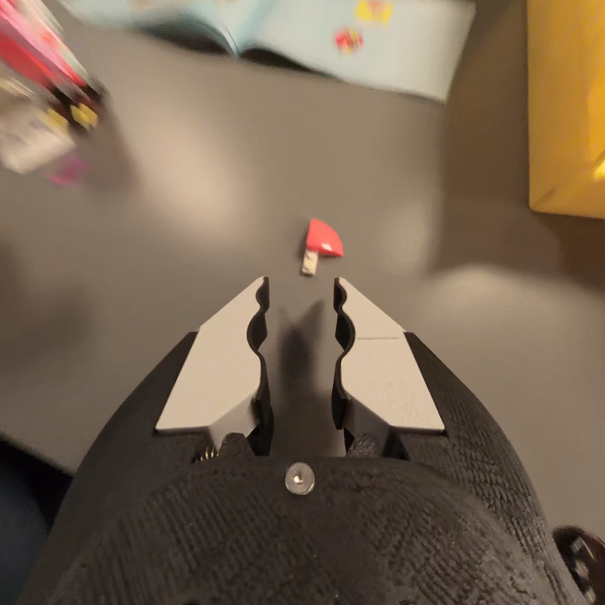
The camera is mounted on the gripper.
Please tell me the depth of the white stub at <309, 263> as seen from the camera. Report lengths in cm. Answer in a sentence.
The estimated depth of the white stub at <309, 263> from the camera is 16.9 cm.
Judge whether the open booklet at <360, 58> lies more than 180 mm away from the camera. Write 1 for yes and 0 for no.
1
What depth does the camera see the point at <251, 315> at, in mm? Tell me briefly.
The depth of the point at <251, 315> is 102 mm.
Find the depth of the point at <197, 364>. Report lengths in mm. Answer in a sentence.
The z-distance from the camera to the point at <197, 364> is 81 mm.
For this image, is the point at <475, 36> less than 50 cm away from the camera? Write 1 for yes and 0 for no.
1
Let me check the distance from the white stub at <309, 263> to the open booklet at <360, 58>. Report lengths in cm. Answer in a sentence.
The Euclidean distance from the white stub at <309, 263> to the open booklet at <360, 58> measures 20.3 cm.
